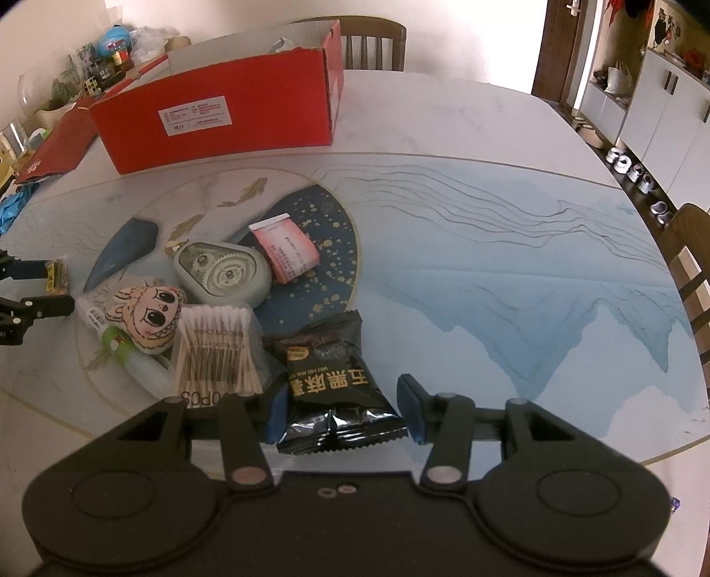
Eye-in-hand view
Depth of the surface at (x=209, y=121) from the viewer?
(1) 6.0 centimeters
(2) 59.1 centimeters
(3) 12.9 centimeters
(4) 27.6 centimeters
(4)
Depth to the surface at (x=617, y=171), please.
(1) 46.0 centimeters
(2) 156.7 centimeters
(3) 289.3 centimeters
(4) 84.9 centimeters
(2)
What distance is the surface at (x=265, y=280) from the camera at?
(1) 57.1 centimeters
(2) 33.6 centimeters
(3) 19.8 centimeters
(3)
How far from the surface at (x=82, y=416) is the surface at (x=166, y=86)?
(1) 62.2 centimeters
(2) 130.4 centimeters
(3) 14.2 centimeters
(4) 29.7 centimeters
(4)
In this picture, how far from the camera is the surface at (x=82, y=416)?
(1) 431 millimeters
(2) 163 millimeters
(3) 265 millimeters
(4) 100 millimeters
(2)
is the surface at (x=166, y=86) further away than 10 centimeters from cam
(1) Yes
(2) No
(1)
